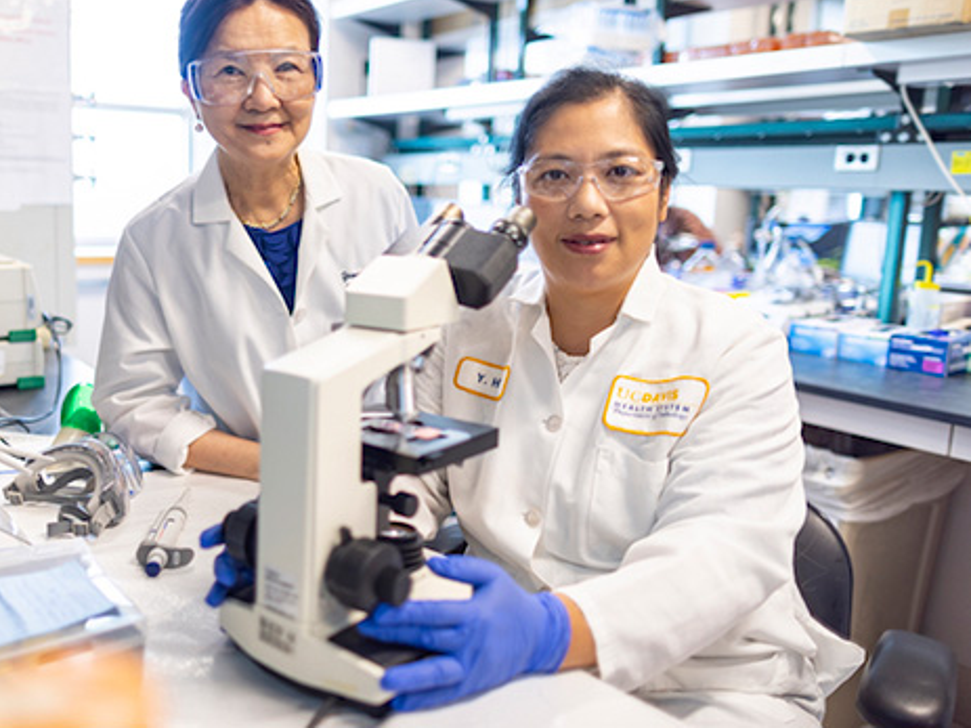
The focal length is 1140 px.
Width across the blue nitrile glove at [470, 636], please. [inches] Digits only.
4.1
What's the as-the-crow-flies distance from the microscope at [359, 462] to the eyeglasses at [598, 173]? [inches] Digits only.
18.2
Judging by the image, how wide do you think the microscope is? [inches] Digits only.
7.8
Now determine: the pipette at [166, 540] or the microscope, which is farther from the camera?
pipette
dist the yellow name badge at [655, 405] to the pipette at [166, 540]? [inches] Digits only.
20.0
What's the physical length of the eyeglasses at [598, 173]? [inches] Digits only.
5.6
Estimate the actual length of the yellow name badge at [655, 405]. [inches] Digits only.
4.2
